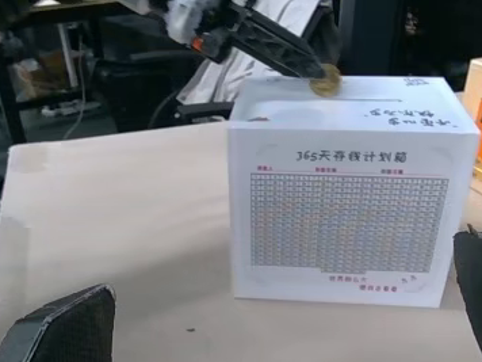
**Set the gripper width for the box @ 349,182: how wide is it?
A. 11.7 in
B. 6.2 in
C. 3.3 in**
B. 6.2 in

